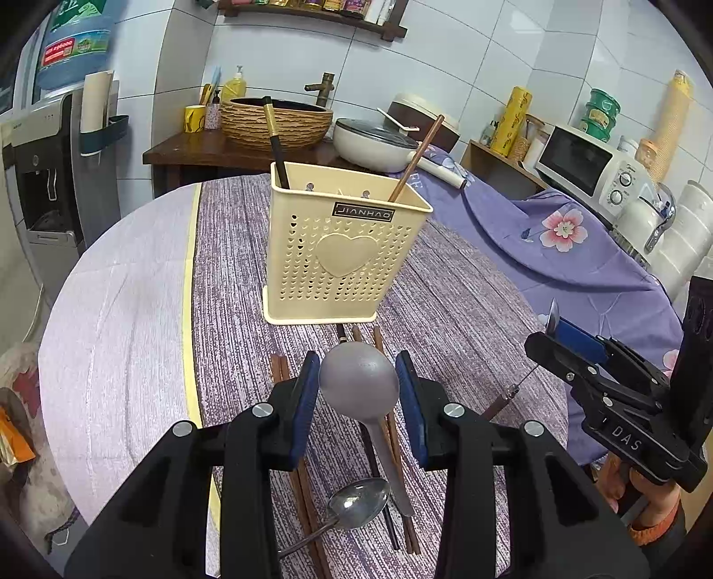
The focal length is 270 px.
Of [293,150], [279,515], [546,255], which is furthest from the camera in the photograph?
[293,150]

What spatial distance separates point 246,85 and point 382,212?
1108 millimetres

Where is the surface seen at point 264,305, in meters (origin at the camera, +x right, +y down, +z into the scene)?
(-0.103, 0.020, 0.298)

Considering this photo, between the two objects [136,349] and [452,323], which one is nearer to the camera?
[136,349]

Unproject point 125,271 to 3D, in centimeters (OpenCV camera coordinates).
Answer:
(-30.1, -2.2, 26.3)

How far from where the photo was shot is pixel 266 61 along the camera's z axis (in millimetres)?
790

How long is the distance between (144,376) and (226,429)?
203 millimetres

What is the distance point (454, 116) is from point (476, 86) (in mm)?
210

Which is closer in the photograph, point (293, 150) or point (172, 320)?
point (172, 320)

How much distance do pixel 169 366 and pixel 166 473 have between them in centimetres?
20.9

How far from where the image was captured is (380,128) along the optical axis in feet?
2.651

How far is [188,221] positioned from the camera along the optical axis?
1.211ft

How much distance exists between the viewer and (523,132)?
3.062 feet

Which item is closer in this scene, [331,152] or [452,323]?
[452,323]

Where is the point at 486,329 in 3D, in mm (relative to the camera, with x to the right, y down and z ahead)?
(195, 63, 378)

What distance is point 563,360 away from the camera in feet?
0.403

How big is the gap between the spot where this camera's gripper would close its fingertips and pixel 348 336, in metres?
0.173

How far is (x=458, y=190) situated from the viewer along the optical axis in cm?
77.9

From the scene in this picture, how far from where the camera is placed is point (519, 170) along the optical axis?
2.799 feet

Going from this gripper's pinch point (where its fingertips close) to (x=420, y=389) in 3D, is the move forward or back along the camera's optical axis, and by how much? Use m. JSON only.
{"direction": "back", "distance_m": 0.045}

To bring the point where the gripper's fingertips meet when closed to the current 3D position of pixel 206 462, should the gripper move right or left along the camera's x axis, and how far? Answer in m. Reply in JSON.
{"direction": "left", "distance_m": 0.043}

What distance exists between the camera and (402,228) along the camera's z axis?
24.0cm

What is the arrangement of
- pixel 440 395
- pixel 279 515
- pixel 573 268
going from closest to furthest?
pixel 440 395
pixel 279 515
pixel 573 268

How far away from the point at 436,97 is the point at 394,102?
275 millimetres

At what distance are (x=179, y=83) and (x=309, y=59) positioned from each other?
527mm

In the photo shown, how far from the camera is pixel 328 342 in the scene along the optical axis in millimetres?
288

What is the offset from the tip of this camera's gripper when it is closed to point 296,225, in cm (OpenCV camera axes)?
(-4.7, -8.4, 7.8)
